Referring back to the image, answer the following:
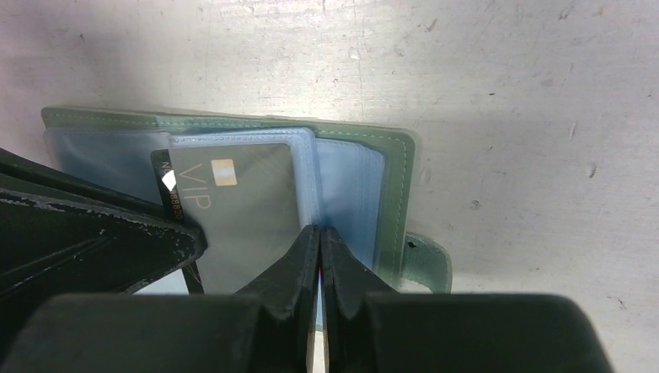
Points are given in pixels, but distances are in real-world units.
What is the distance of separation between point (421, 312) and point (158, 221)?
12.7 centimetres

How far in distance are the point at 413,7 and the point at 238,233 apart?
106mm

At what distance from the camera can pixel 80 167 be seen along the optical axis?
15.4cm

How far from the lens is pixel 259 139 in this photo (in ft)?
0.44

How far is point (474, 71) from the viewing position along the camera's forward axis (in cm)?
11.6

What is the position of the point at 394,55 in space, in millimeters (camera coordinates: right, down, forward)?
(21, -43, 120)

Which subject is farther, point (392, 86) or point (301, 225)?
point (301, 225)

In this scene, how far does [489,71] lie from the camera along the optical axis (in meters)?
0.12

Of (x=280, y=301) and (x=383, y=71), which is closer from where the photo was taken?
(x=280, y=301)

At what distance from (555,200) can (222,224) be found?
0.412 ft

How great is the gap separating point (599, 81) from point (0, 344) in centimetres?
20.0

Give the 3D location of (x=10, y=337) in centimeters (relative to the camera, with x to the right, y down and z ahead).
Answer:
(-10.0, 4.7, 11.2)

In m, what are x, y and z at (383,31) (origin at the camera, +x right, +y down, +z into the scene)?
(0.017, -0.050, 0.118)

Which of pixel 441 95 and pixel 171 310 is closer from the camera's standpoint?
pixel 171 310

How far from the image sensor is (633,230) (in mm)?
126

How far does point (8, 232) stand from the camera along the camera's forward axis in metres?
0.10

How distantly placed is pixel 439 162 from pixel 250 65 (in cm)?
7.7

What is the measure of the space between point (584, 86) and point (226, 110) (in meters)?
0.12

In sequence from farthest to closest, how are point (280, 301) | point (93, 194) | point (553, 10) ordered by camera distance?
point (93, 194) > point (553, 10) > point (280, 301)

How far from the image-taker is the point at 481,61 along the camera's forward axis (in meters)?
0.12

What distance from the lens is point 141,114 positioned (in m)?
0.15

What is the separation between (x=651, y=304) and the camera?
13.6 centimetres

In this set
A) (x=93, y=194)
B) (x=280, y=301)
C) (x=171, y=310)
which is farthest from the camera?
(x=93, y=194)
